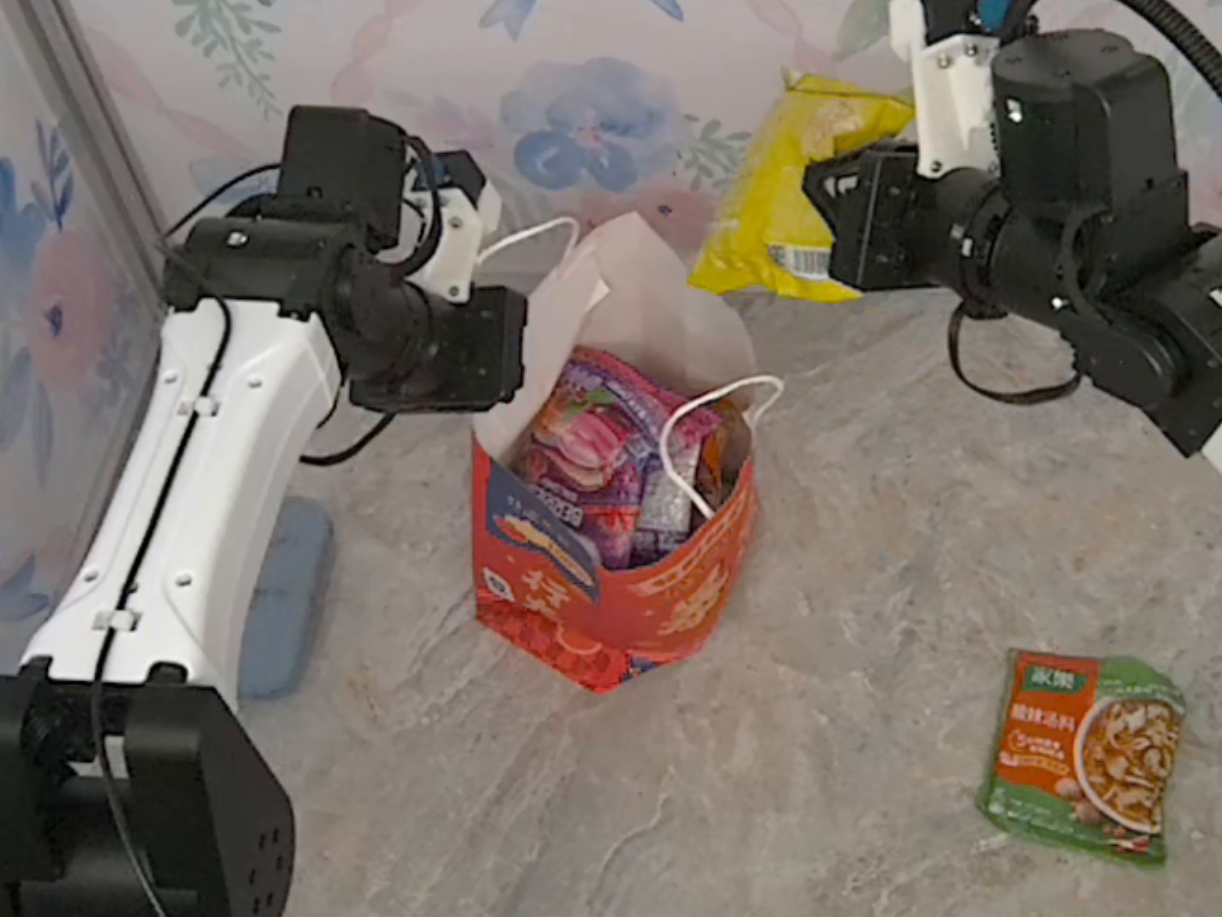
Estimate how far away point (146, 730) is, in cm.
46.4
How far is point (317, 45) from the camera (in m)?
1.082
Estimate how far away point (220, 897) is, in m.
0.487
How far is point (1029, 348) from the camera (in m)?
1.194
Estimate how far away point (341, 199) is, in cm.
66.3
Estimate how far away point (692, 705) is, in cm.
97.4
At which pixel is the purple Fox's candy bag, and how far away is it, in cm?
(624, 456), 85.2 cm
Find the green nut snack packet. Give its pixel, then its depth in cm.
(1089, 750), 94.2 cm
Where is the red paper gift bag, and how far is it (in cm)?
(614, 501), 84.4 cm
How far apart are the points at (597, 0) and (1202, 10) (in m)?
0.462
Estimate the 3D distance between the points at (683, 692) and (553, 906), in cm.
17.1
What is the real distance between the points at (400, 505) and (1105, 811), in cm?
56.7
